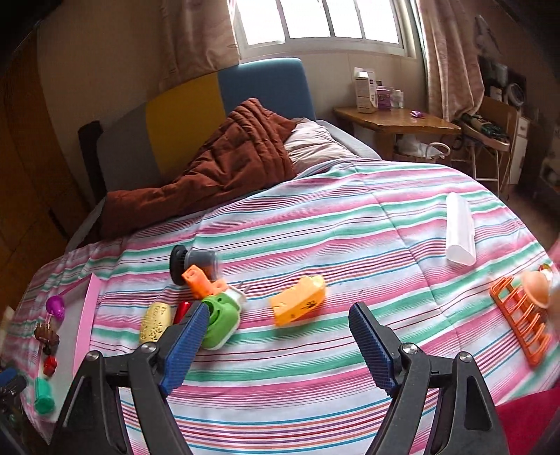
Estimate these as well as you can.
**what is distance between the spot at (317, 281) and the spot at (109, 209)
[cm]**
roughly 47.3cm

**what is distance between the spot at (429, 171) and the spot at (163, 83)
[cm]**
roughly 124.6cm

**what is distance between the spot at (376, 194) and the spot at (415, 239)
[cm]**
roughly 13.0cm

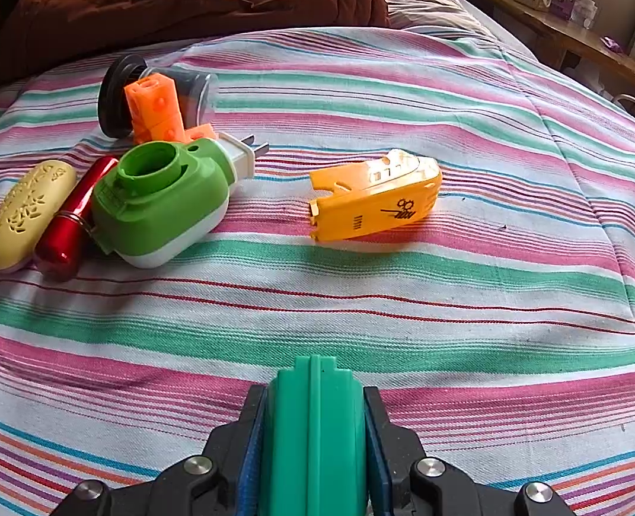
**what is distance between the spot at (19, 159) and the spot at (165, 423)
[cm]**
roughly 23.9cm

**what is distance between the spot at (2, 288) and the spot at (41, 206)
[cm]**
roughly 4.8cm

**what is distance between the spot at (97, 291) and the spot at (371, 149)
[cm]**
roughly 16.7cm

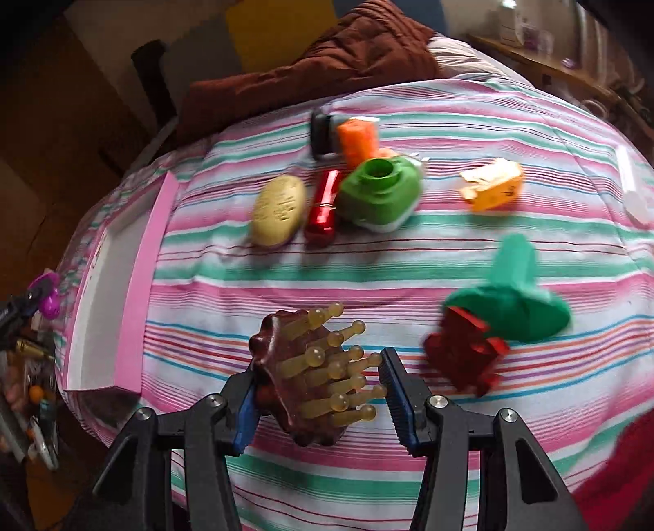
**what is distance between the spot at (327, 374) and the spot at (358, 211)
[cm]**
roughly 11.6cm

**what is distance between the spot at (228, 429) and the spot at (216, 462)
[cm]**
roughly 1.7cm

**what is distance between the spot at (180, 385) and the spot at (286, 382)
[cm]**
roughly 12.6cm

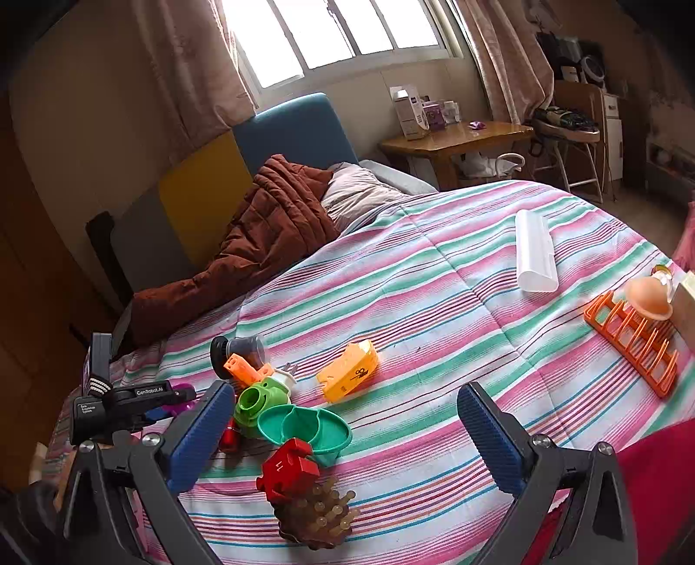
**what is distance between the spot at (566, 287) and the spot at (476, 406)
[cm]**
roughly 26.0cm

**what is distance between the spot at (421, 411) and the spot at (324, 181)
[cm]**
roughly 62.4cm

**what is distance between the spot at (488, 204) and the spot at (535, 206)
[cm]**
roughly 9.3cm

